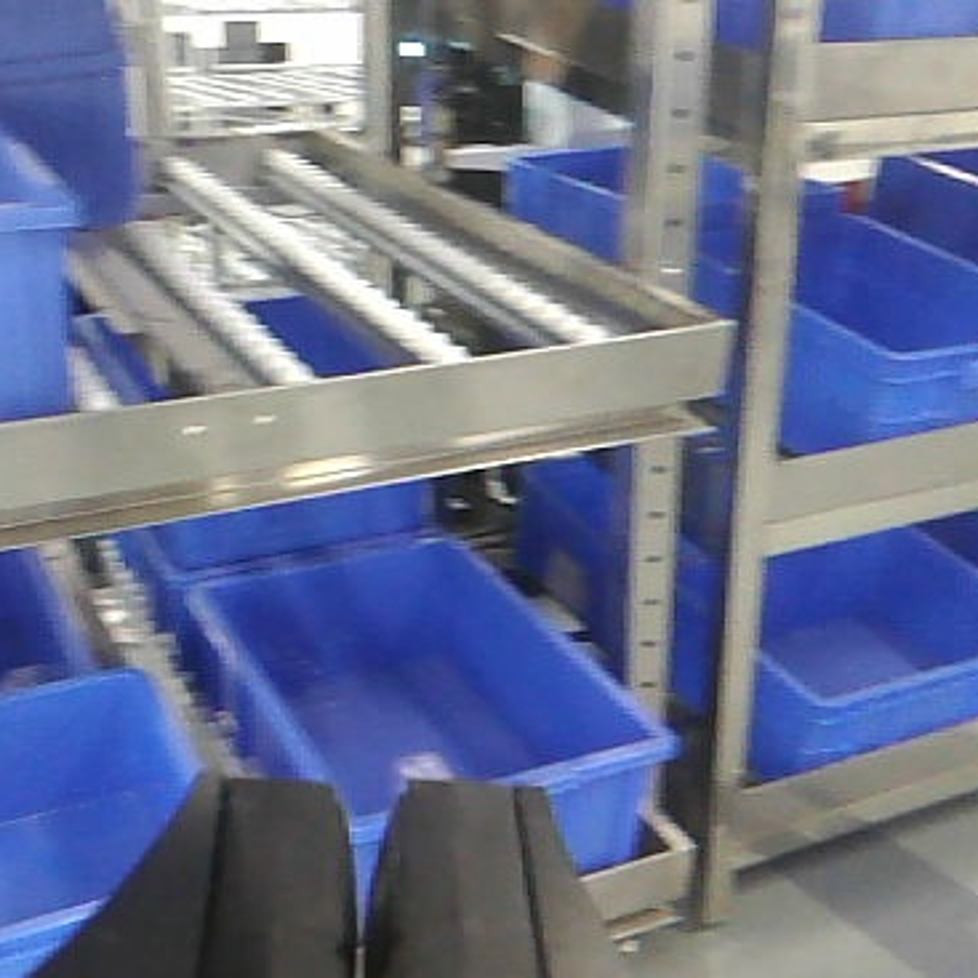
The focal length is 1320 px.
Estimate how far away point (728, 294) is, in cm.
141.5
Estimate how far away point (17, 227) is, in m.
0.894
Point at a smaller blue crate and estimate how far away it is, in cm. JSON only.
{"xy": [377, 667], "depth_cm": 160.0}
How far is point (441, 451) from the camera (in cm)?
107.0
